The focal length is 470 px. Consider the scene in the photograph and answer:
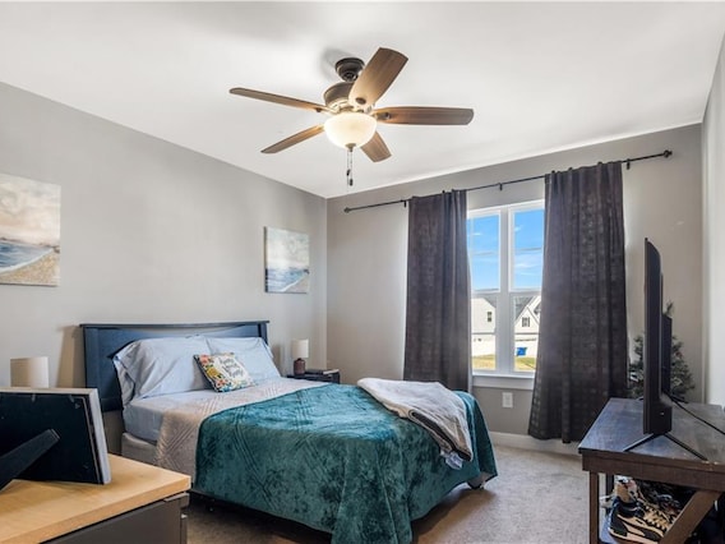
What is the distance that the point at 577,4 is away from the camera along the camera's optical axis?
211 cm

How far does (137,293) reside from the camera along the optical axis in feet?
11.6

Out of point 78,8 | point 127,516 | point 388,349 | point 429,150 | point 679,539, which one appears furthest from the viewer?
point 388,349

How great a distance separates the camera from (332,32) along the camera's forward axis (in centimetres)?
229

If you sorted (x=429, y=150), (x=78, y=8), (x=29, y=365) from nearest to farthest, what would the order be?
1. (x=78, y=8)
2. (x=29, y=365)
3. (x=429, y=150)

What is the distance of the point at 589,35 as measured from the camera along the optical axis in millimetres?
2339

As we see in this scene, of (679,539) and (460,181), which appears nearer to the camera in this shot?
(679,539)

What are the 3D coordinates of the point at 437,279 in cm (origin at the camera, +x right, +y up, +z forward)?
(72, -7, 452)

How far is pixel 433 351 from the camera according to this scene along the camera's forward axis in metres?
4.47

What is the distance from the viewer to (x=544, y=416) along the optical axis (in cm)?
384

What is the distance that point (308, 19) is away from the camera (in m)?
2.19

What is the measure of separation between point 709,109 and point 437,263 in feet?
7.62

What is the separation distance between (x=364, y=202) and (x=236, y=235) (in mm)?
1536

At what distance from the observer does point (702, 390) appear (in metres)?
3.31

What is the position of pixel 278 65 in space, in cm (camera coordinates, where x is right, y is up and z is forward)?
(-46, 114, 260)

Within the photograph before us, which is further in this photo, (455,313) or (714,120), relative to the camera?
(455,313)

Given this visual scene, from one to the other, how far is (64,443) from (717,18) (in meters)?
3.04

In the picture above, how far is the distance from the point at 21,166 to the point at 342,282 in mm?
3188

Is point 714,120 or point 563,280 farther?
point 563,280

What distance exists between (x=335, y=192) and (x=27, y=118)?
2967 mm

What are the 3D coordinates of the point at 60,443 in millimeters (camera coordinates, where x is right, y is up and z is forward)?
(-725, -412, 1121)

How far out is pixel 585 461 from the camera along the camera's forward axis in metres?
1.72

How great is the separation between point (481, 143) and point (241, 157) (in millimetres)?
2070
